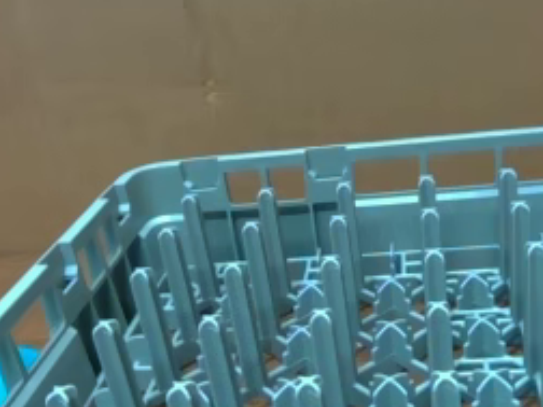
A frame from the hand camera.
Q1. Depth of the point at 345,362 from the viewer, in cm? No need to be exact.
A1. That's 39 cm.

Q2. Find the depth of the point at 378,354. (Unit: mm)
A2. Roughly 406 mm from the viewpoint.

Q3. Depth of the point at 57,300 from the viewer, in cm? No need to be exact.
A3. I'd estimate 40 cm.

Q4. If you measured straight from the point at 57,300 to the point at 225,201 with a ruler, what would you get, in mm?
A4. ~164 mm

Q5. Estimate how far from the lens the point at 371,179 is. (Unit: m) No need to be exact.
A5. The camera is 0.57 m from the point at 371,179.

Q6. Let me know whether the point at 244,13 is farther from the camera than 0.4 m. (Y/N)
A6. Y

